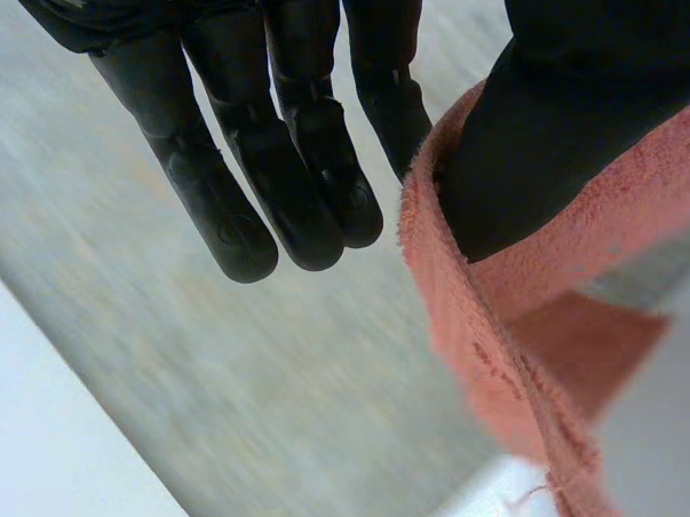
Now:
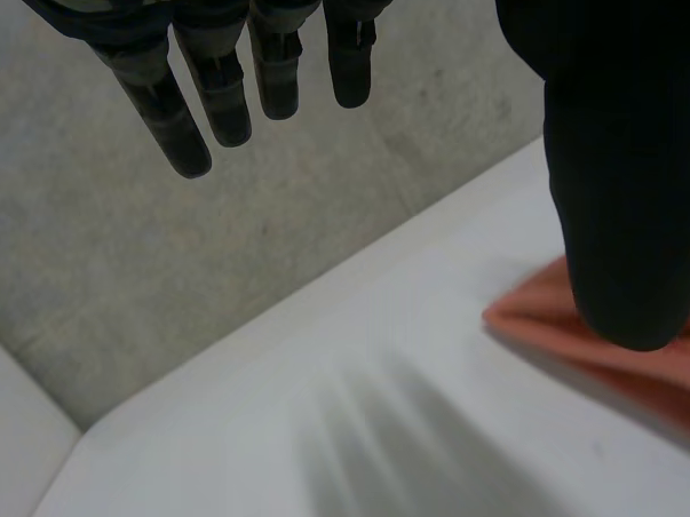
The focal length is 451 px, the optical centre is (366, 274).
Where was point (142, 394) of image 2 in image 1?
out of view
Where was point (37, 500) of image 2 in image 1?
out of view
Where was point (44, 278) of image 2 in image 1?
[253, 472]
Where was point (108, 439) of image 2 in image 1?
out of view
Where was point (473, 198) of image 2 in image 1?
out of view
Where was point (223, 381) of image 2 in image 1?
out of view
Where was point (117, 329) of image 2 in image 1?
out of view
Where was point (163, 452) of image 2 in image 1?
out of view
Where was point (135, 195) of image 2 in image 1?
[330, 371]
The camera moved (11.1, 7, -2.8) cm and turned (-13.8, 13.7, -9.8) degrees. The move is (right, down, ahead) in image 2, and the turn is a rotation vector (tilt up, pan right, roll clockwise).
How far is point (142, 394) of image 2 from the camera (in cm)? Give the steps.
In image 1: out of view, so can't triangulate
Depth ≈ 61.5 cm
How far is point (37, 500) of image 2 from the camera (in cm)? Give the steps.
In image 1: out of view, so can't triangulate
Depth ≈ 46.3 cm
